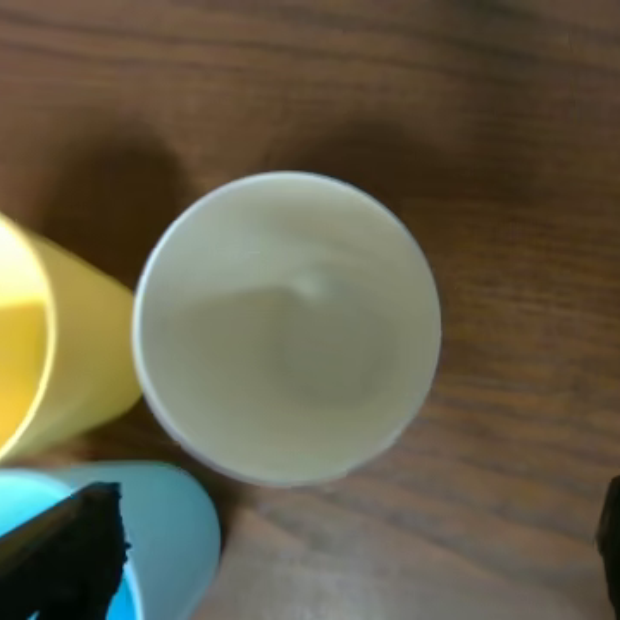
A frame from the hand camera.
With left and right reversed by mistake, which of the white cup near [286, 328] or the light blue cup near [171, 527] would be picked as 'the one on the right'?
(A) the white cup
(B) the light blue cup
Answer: B
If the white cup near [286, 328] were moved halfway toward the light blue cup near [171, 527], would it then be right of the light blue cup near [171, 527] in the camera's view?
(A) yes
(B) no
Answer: A
